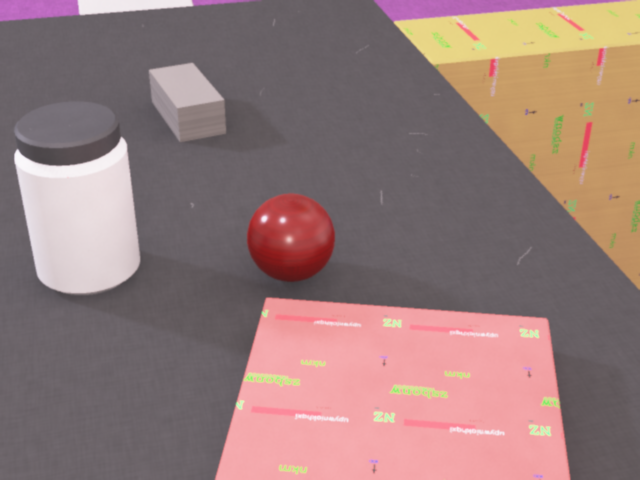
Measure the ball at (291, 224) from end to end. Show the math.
True size ≈ 5.5 cm
Endpoints: (291, 194), (291, 281)
Size in the image = 281 − 194 = 87 px
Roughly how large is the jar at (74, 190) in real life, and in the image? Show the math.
True size ≈ 12.1 cm
Endpoints: (64, 102), (87, 294)
Size in the image = √((87 − 64)² + (294 − 102)²) = 193 px
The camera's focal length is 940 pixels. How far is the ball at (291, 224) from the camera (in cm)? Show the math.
Distance = focal length × true size ÷ size in the image = 940 × 5.5 ÷ 87 = 59.4 cm
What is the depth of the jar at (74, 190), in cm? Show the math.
Distance = focal length × true size ÷ size in the image = 940 × 12.1 ÷ 193 = 58.9 cm
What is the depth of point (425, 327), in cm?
53.7
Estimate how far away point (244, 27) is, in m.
1.007
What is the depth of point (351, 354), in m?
0.517
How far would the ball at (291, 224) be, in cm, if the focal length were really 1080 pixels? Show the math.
Distance = focal length × true size ÷ size in the image = 1080 × 5.5 ÷ 87 = 68.3 cm
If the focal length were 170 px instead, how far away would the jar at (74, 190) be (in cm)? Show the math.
Distance = focal length × true size ÷ size in the image = 170 × 12.1 ÷ 193 = 10.7 cm
